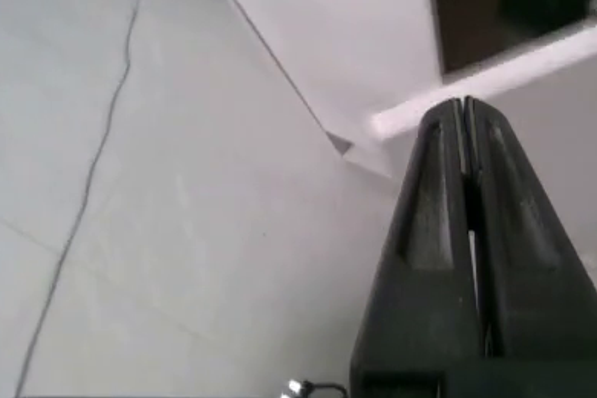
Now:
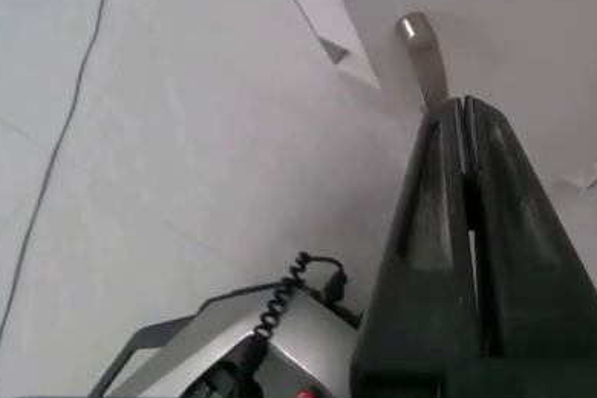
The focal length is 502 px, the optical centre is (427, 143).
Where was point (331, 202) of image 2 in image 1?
[342, 294]
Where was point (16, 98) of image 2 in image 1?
[24, 202]
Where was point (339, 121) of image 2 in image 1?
[347, 211]
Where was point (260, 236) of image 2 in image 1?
[272, 333]
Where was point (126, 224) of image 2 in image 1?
[134, 327]
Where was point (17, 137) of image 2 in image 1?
[24, 241]
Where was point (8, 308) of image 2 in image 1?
out of view
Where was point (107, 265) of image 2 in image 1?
[114, 372]
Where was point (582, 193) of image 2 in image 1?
[593, 272]
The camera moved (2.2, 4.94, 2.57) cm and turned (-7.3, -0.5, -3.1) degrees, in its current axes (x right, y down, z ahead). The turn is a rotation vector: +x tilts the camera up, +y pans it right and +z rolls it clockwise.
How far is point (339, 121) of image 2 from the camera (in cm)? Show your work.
In image 1: (347, 211)
Lens distortion: small
With the camera's turn undone = (347, 211) rotated by (7.3, 0.5, 3.1) degrees = (350, 142)
Disparity in y = 142 - 121 = 21 px
Pixels from centre = 142 - 143 = -1 px
Depth = (focal length * move down - pixels from centre * move ahead) / disparity = (502 * 4.94 - (-1) * 2.57) / 21 = (2479.88 - (-2.57)) / 21 = 2482.45 / 21 = 118.2 cm
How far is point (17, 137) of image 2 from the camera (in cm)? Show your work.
In image 1: (24, 241)
Lens distortion: small
With the camera's turn undone = (24, 241) rotated by (7.3, 0.5, 3.1) degrees = (34, 154)
Disparity in x = 34 - 17 = 17 px
Pixels from centre = 34 - 427 = -393 px
Depth = (focal length * move right - pixels from centre * move ahead) / disparity = (502 * 2.2 - (-393) * 2.57) / 17 = (1104.4 - (-1010.01)) / 17 = 2114.41 / 17 = 124.4 cm
